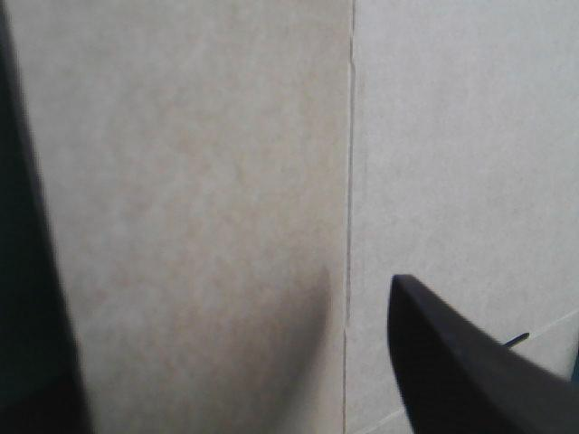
Q: How much is the distance from pixel (168, 254) to pixel (415, 169)? [cm] Round it.
A: The estimated distance from pixel (415, 169) to pixel (168, 254) is 11 centimetres.
Q: How much is the distance from pixel (113, 50) to pixel (206, 197)? [cm] Round it.
A: The estimated distance from pixel (206, 197) to pixel (113, 50) is 3 centimetres.
Q: How much is the distance from pixel (464, 341) to pixel (374, 348)? [cm] Round it.
A: The estimated distance from pixel (374, 348) to pixel (464, 341) is 10 centimetres.
Q: Which object lies further away from the lens, pixel (415, 169) or pixel (168, 254)?
A: Looking at pixel (415, 169) and pixel (168, 254), the one further back is pixel (415, 169).
Q: In terms of distance to the camera, which is greater: pixel (113, 50) or pixel (206, 197)?
A: Ranking pixel (113, 50) and pixel (206, 197) by depth, the farther comes out as pixel (206, 197).
Q: Distance from camera to pixel (415, 136) minus distance to pixel (464, 341): what is it? [cm] Round it.
A: With pixel (464, 341) set to zero depth, pixel (415, 136) sits at 7 centimetres.
Q: So how far away from us is pixel (374, 348) in this picture? [cm] Round it.
A: Relative to the camera, pixel (374, 348) sits at a depth of 18 centimetres.
